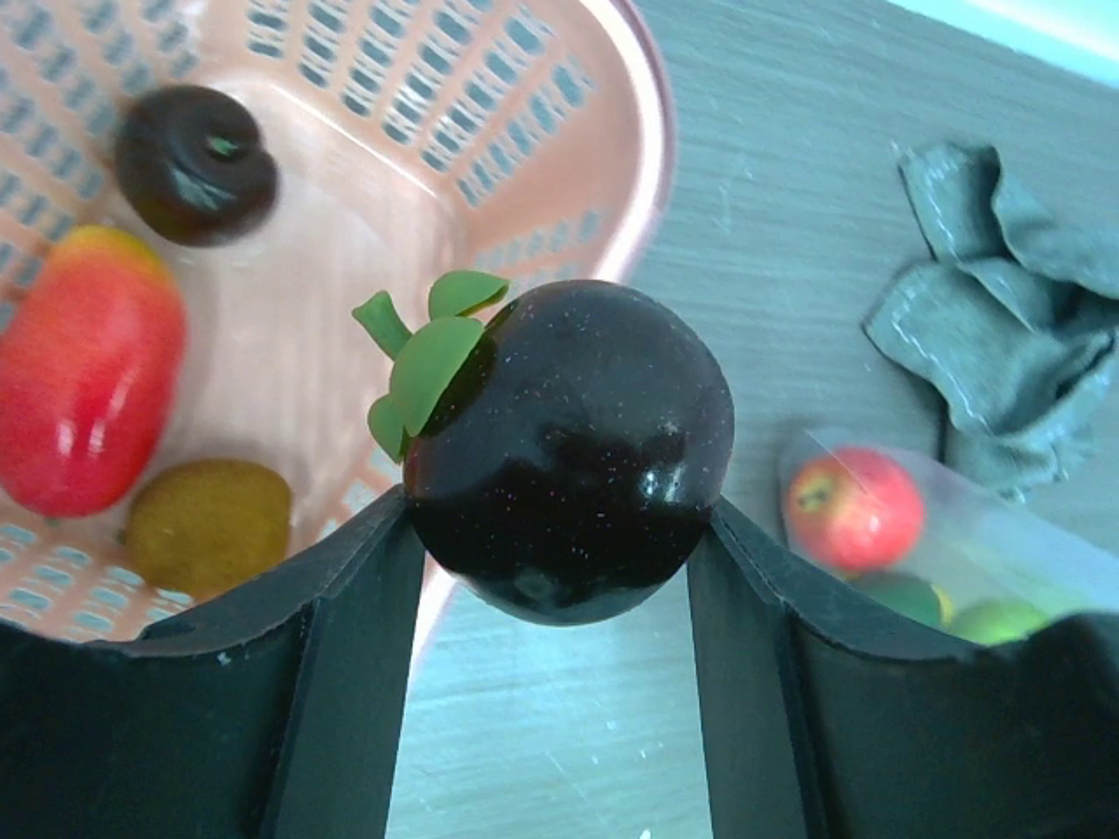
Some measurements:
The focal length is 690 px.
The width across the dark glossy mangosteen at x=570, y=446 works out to 6.1 cm.
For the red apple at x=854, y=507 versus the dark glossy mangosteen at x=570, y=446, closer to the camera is the dark glossy mangosteen.
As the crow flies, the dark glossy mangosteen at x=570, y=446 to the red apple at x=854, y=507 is 35.5 cm.
